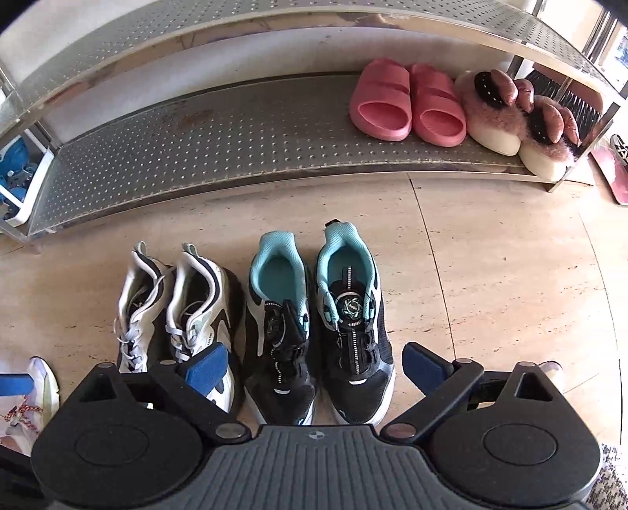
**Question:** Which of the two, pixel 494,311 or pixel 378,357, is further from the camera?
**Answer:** pixel 494,311

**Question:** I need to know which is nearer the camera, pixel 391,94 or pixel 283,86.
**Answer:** pixel 391,94

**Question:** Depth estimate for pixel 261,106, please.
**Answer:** 18.9 inches

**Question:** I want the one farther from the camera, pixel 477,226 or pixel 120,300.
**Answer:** pixel 477,226

